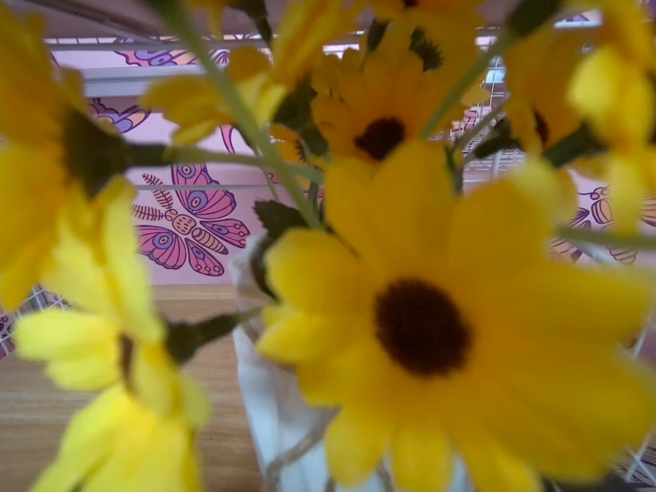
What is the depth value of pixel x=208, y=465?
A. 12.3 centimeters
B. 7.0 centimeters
A.
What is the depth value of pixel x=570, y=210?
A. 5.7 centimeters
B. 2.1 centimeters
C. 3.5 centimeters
A.
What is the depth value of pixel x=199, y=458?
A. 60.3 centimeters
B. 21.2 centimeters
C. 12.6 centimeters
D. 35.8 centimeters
C.
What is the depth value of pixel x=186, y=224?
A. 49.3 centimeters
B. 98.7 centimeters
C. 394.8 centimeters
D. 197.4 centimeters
A.
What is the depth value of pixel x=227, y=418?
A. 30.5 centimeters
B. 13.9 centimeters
B.
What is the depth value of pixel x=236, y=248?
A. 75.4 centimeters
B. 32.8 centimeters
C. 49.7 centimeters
C.
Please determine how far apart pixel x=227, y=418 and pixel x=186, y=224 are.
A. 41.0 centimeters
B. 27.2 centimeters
A.
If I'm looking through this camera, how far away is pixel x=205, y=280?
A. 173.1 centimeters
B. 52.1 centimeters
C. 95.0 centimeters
B.
